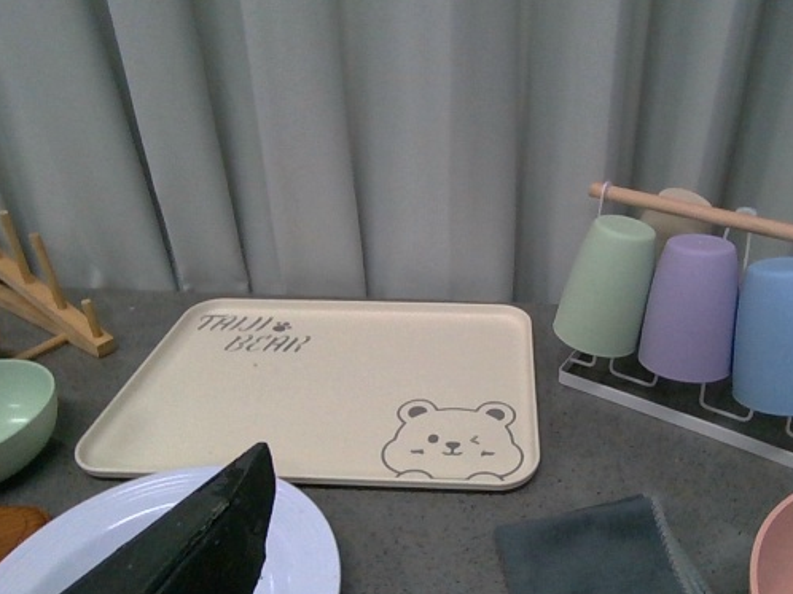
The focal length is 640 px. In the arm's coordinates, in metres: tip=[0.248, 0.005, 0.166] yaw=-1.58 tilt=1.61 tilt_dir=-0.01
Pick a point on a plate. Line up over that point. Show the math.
Plate: at (303, 566)
Going straight down, the gripper lands: below the picture
Error right in the picture ≈ -0.119 m
Error up in the picture ≈ 0.197 m
Picture right, in the arm's axes = (cos(yaw), sin(yaw)) = (cos(-1.58), sin(-1.58)) = (-0.009, -1.000)
Picture up, in the arm's axes = (-sin(yaw), cos(yaw)) = (1.000, -0.009)
Move = error right * picture right + error up * picture up = -0.119 * (-0.009, -1.000) + 0.197 * (1.000, -0.009) = (0.198, 0.117) m
Goal = tip + move = (0.248, 0.005) + (0.198, 0.117) = (0.446, 0.122) m
Length of the move = sqrt(0.198^2 + 0.117^2) = 0.230 m
Lined up to begin with (within 0.02 m)? 0.230 >= 0.02, so no
